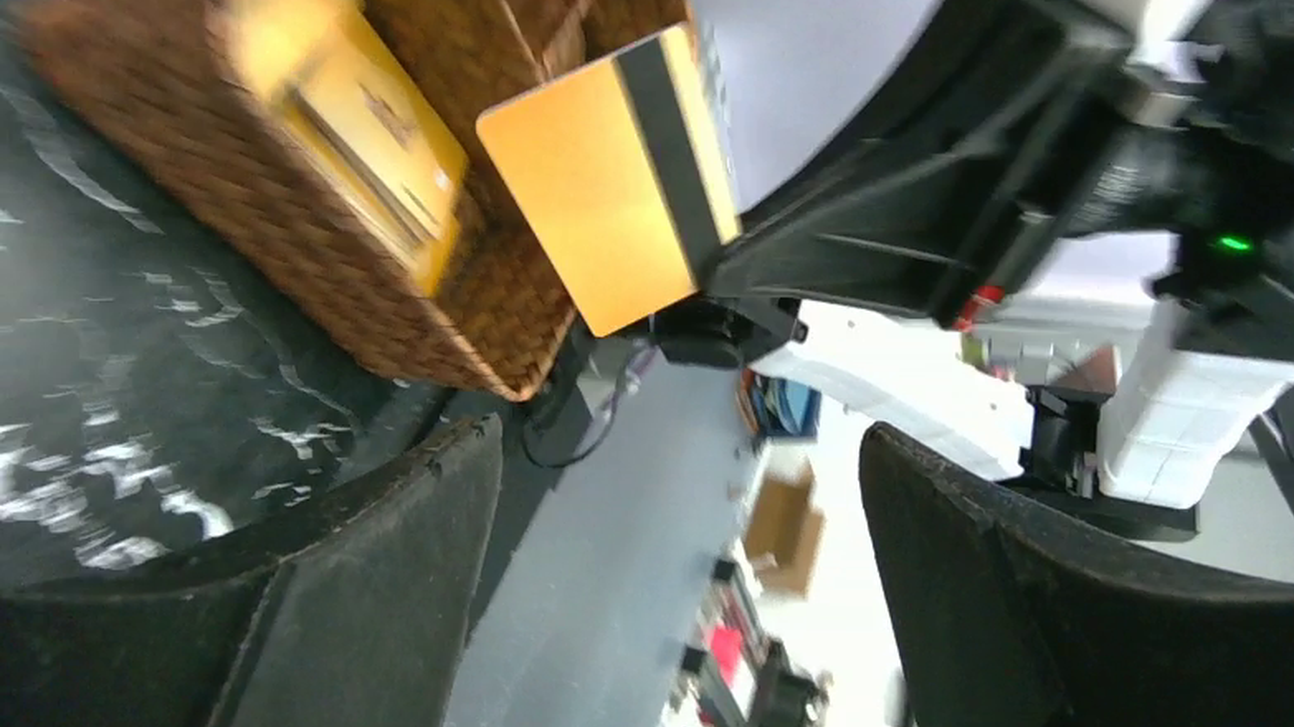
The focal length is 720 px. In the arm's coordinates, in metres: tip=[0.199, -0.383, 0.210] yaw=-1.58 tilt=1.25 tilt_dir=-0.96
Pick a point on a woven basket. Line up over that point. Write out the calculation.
Woven basket: pixel (493, 12)
Spot straight below the gripper: (85, 330)
Gap right in the image ≈ 0.120 m
Gap up in the image ≈ 0.103 m
Image right, in the arm's axes = (cos(yaw), sin(yaw)) = (cos(-1.58), sin(-1.58)) = (-0.009, -1.000)
Image up, in the arm's axes = (-sin(yaw), cos(yaw)) = (1.000, -0.009)
Move = gap right * image right + gap up * image up = 0.120 * (-0.009, -1.000) + 0.103 * (1.000, -0.009) = (0.102, -0.121) m
New position = tip + move = (0.199, -0.383) + (0.102, -0.121) = (0.301, -0.504) m
Distance to move = sqrt(0.102^2 + (-0.121)^2) = 0.158 m
Lined up before the move (within 0.02 m)? 0.158 >= 0.02, so no
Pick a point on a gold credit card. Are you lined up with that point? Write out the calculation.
Gold credit card: pixel (605, 149)
Spot straight below the gripper: (85, 330)
Gap right in the image ≈ 0.033 m
Gap up in the image ≈ 0.055 m
Image right, in the arm's axes = (cos(yaw), sin(yaw)) = (cos(-1.58), sin(-1.58)) = (-0.009, -1.000)
Image up, in the arm's axes = (-sin(yaw), cos(yaw)) = (1.000, -0.009)
Move = gap right * image right + gap up * image up = 0.033 * (-0.009, -1.000) + 0.055 * (1.000, -0.009) = (0.055, -0.033) m
New position = tip + move = (0.199, -0.383) + (0.055, -0.033) = (0.254, -0.416) m
Distance to move = sqrt(0.055^2 + (-0.033)^2) = 0.064 m
Lined up (within 0.02 m)? 0.064 >= 0.02, so no
